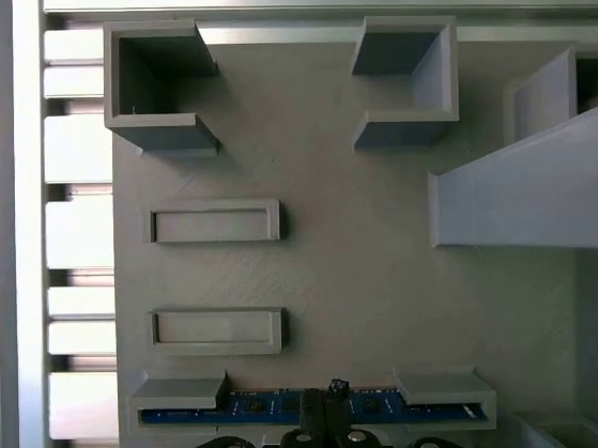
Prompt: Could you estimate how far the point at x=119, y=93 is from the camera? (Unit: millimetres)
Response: About 154 millimetres from the camera.

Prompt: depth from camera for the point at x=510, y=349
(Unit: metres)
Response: 0.19 metres.

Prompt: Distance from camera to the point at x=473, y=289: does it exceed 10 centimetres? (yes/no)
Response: yes

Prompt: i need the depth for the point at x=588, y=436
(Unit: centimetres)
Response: Maybe 17 centimetres.

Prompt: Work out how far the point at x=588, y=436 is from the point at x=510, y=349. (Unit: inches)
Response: roughly 2 inches

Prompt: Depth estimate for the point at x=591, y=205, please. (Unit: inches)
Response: The depth is 3 inches.

